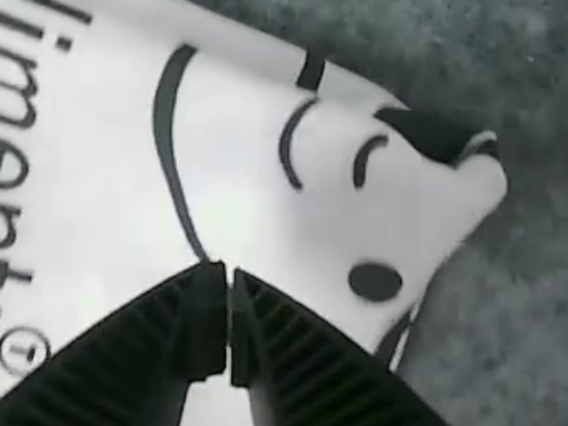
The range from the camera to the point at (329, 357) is 10.8 cm.
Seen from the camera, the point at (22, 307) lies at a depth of 16.5 cm.
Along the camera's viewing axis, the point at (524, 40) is 16.3 cm out.
